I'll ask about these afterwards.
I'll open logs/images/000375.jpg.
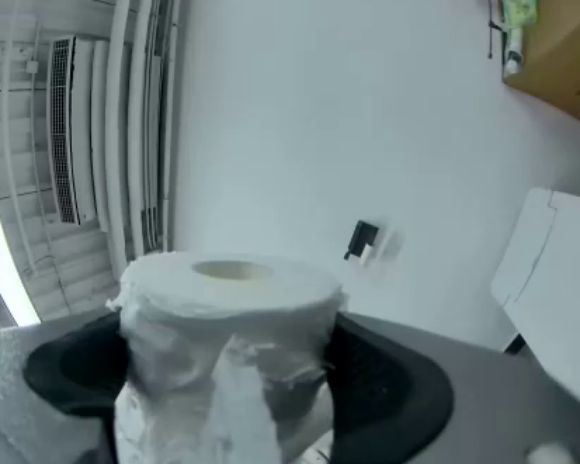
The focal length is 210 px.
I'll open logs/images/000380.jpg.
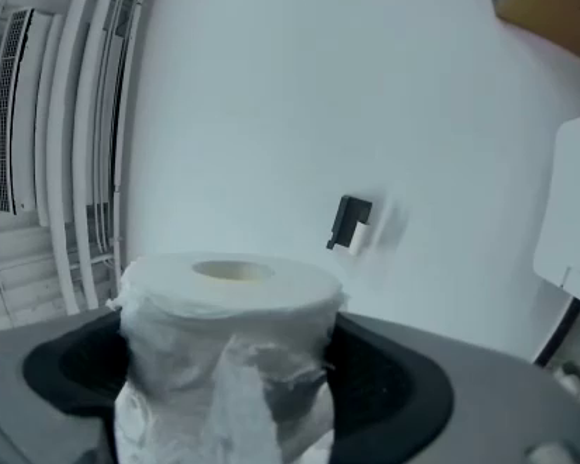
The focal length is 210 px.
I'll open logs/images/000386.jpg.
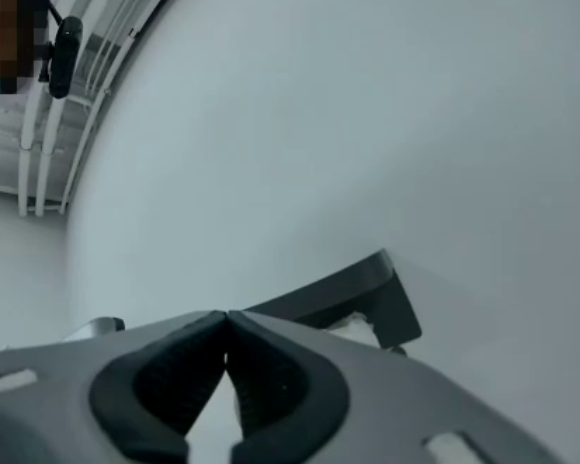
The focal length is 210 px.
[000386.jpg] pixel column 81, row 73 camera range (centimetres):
74.0
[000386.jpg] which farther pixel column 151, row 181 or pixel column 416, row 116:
pixel column 151, row 181
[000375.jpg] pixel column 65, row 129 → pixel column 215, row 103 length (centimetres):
108.7
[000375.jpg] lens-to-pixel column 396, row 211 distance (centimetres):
103.4
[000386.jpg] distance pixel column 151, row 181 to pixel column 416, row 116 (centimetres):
61.7
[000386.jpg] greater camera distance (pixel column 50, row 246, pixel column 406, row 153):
pixel column 50, row 246
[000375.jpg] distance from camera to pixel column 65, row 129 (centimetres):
78.1
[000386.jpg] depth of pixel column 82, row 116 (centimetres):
115.5
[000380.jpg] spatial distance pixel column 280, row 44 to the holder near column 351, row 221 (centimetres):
79.5
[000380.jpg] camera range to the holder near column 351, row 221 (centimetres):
80.5
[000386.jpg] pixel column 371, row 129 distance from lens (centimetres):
25.2
